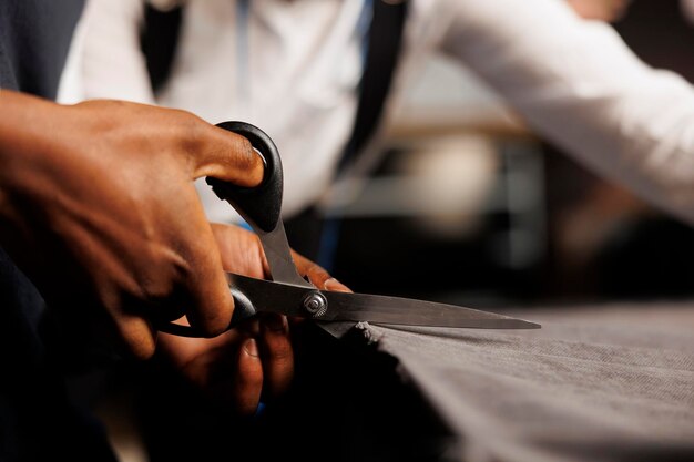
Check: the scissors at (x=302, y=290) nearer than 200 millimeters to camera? no
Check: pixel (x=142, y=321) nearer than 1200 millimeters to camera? yes
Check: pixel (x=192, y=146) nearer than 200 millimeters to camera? no
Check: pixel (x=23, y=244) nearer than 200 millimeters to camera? no
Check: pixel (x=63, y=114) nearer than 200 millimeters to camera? no
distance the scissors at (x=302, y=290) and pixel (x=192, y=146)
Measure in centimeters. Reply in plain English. A string stretched from the scissors at (x=302, y=290) to pixel (x=192, y=146) would measure 11.1 centimeters.
